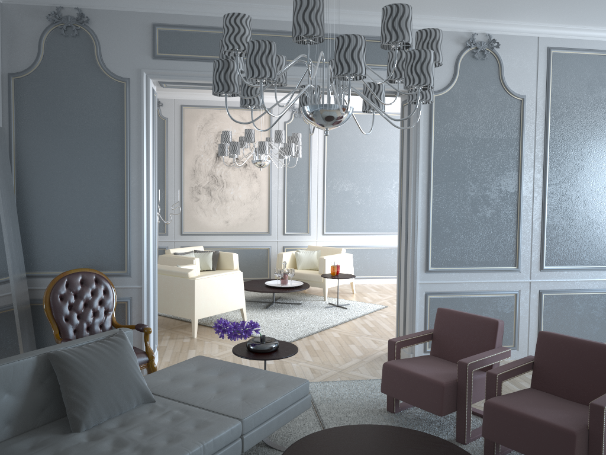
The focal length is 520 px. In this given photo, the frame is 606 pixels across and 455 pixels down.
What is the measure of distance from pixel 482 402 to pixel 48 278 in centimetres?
313

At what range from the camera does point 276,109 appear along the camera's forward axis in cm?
760

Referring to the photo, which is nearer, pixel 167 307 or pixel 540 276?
pixel 540 276

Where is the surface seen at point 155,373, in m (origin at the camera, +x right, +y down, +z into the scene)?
(-0.81, 0.85, 2.89)

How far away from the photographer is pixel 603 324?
4.50 meters

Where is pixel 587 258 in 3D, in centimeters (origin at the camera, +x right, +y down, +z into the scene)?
(241, 34, 444)

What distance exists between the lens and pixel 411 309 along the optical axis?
167 inches

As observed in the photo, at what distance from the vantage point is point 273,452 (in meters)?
2.76

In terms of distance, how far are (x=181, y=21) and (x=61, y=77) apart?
94 cm

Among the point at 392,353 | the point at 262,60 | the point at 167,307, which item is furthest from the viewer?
the point at 167,307

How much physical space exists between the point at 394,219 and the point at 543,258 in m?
3.66

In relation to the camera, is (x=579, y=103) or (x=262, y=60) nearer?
(x=262, y=60)

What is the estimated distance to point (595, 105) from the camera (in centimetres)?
438

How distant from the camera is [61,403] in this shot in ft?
7.63

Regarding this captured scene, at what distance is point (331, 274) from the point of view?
6260mm

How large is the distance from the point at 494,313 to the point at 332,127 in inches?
109

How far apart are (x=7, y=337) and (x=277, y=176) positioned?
4.80 meters

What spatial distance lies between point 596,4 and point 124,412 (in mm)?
4029

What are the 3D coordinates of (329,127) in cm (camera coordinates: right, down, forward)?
(12, -40, 230)

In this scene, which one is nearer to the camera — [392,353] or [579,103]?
[392,353]

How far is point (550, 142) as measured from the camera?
171 inches

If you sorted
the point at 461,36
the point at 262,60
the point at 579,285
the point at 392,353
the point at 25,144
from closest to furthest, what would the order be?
1. the point at 262,60
2. the point at 392,353
3. the point at 25,144
4. the point at 461,36
5. the point at 579,285

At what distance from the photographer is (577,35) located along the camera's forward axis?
4311 millimetres
